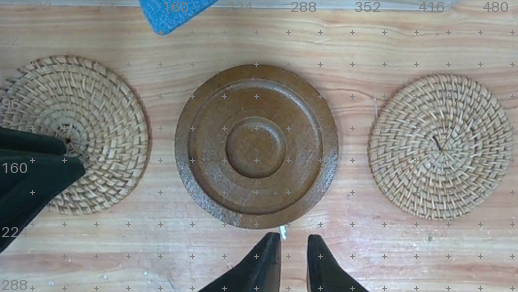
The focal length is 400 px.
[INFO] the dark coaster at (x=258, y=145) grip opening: 0.108 m
